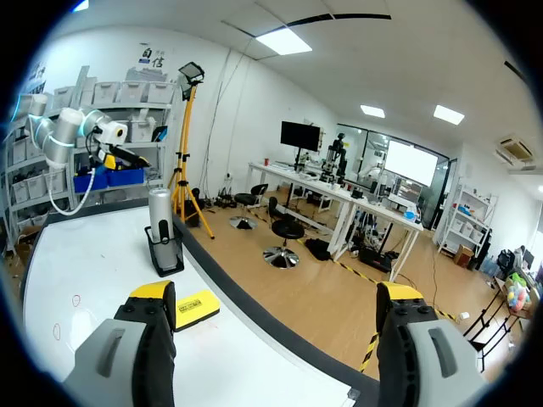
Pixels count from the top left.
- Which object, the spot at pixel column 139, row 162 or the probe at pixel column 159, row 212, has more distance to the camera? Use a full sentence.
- Of the spot at pixel column 139, row 162 and the probe at pixel column 159, row 212, the one farther from the camera is the spot at pixel column 139, row 162.
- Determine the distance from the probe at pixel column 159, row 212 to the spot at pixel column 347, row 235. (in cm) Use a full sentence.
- The straight-line distance between the probe at pixel column 159, row 212 and the spot at pixel column 347, row 235 is 254 cm.
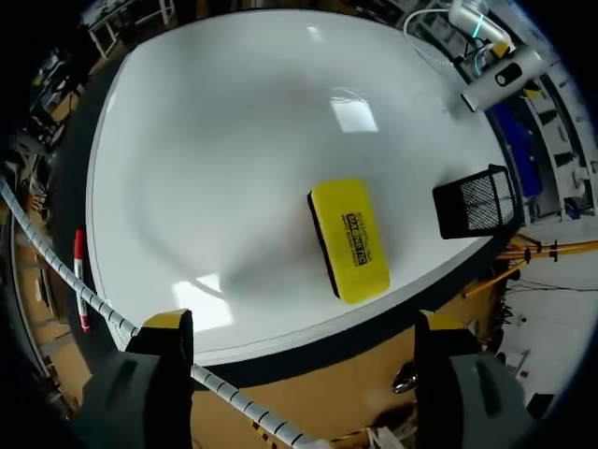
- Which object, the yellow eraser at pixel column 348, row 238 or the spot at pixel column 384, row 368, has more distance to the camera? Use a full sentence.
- Of the yellow eraser at pixel column 348, row 238 and the spot at pixel column 384, row 368, the one farther from the camera is the spot at pixel column 384, row 368.
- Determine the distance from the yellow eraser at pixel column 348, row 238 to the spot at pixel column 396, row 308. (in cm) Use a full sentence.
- The straight-line distance between the yellow eraser at pixel column 348, row 238 and the spot at pixel column 396, row 308 is 12 cm.
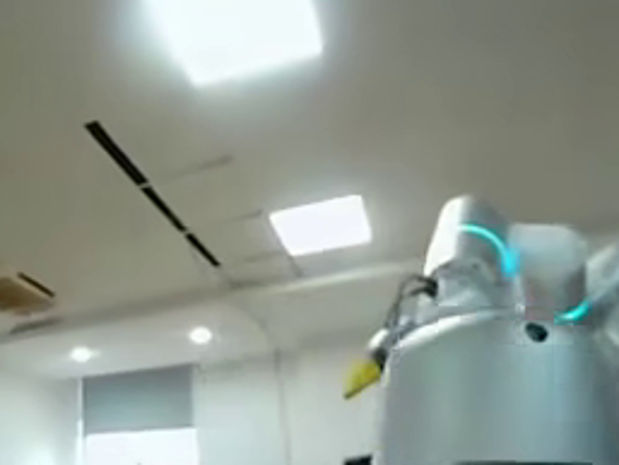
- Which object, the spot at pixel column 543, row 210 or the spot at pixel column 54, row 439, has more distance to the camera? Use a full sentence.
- Of the spot at pixel column 543, row 210 and the spot at pixel column 54, row 439, the one farther from the camera is the spot at pixel column 54, row 439.
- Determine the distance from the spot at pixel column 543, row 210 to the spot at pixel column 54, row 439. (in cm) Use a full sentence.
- The straight-line distance between the spot at pixel column 543, row 210 and the spot at pixel column 54, row 439 is 538 cm.
